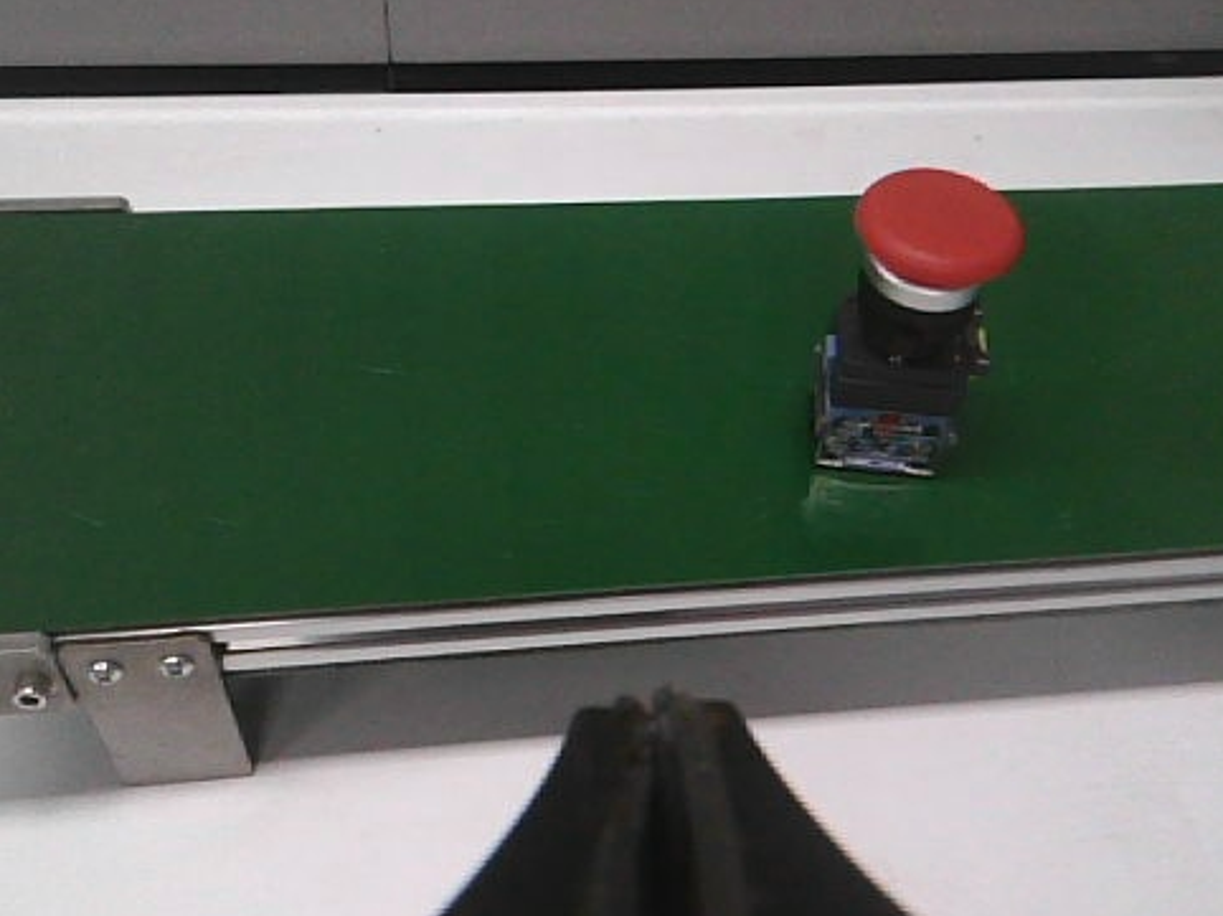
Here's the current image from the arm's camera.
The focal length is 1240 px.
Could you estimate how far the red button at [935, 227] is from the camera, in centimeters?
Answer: 28.6 cm.
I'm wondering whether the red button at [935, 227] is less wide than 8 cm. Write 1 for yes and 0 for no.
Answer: 1
